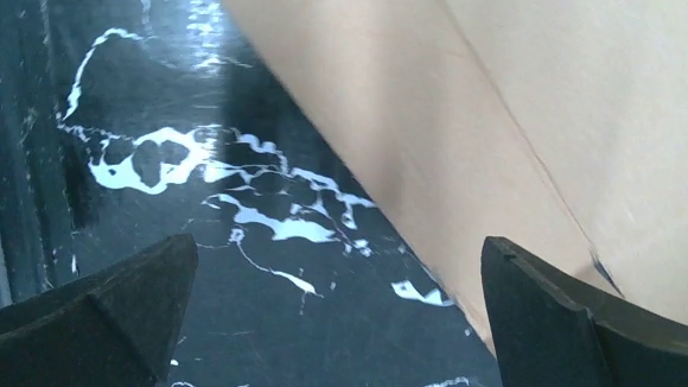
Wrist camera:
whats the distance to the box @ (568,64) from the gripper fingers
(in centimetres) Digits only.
11.2
